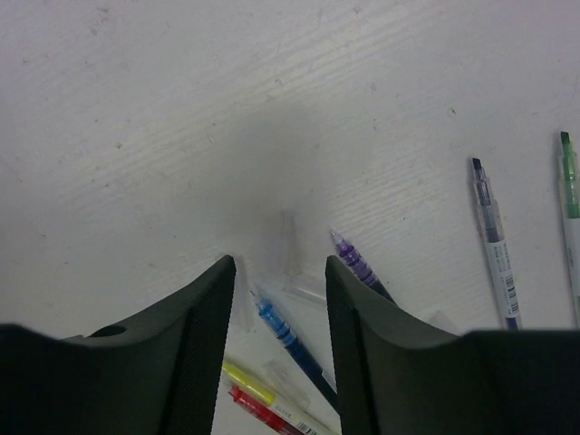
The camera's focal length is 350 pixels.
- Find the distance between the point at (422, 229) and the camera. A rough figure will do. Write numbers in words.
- nineteen centimetres
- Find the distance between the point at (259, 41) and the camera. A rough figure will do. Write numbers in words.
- sixteen centimetres
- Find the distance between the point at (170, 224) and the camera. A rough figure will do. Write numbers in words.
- eighteen centimetres
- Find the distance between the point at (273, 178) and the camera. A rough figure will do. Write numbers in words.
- eighteen centimetres
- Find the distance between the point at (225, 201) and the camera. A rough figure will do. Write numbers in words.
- eighteen centimetres
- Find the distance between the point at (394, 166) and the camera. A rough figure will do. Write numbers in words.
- eighteen centimetres
